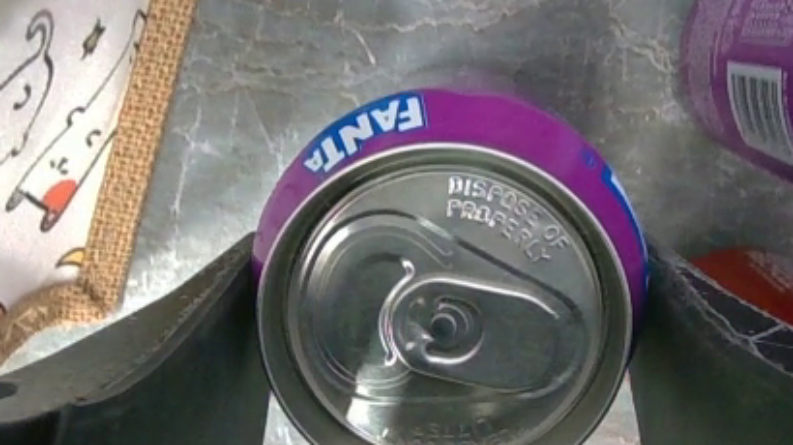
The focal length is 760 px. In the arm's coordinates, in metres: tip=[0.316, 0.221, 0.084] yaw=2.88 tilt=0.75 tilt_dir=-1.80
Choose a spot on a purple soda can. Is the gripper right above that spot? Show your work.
Purple soda can: pixel (451, 254)
Going straight down, the gripper lands at: (452, 259)
Gap right in the image ≈ 0.002 m
Gap up in the image ≈ 0.010 m
Image right, in the arm's axes = (cos(yaw), sin(yaw)) = (cos(2.88), sin(2.88)) = (-0.966, 0.259)
Image up, in the arm's axes = (-sin(yaw), cos(yaw)) = (-0.259, -0.966)
Move = gap right × image right + gap up × image up = 0.002 × (-0.966, 0.259) + 0.010 × (-0.259, -0.966) = (-0.005, -0.009) m
New position = tip + move = (0.316, 0.221) + (-0.005, -0.009) = (0.311, 0.212) m
Distance to move = √((-0.005)² + (-0.009)²) = 0.010 m
Lined up (within 0.02 m)? 0.010 < 0.02, so yes
